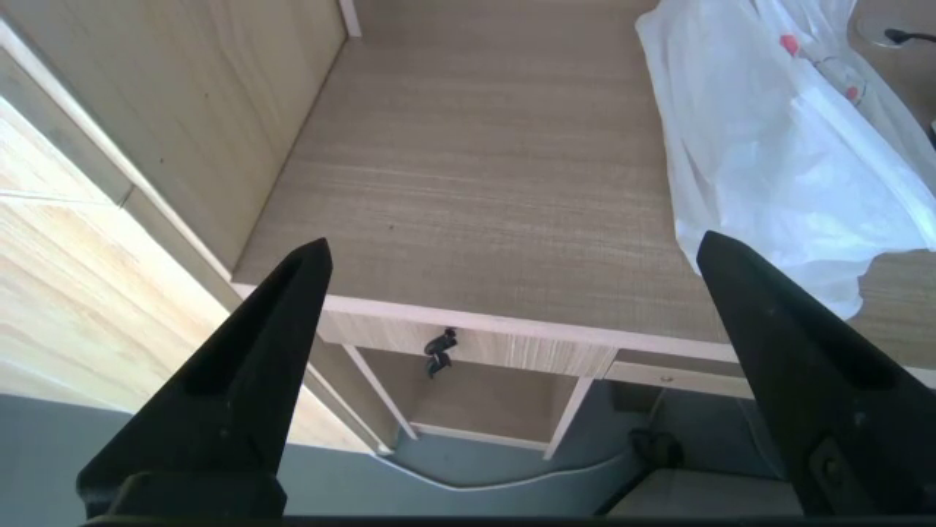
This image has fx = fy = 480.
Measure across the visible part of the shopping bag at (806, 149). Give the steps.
Physical span ≈ 19.9 cm
Opposite edges: (667, 177), (922, 127)
Span in pixels = √((922 − 667)² + (177 − 127)²) = 260 px
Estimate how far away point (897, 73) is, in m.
0.478
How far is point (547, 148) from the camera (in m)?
0.434
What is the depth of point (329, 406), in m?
0.631
